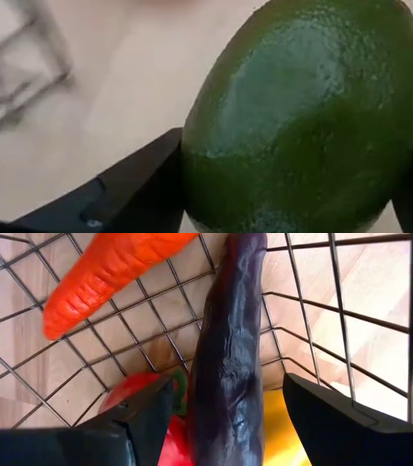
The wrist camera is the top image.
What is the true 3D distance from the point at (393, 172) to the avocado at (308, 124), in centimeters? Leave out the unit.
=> 2.1
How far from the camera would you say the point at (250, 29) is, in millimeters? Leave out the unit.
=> 86
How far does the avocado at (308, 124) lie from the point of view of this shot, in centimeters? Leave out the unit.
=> 7.5
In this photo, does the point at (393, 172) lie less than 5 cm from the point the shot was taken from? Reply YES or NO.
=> NO
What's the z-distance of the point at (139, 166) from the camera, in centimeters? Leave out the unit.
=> 8.5
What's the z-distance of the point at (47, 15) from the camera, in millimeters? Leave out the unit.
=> 191
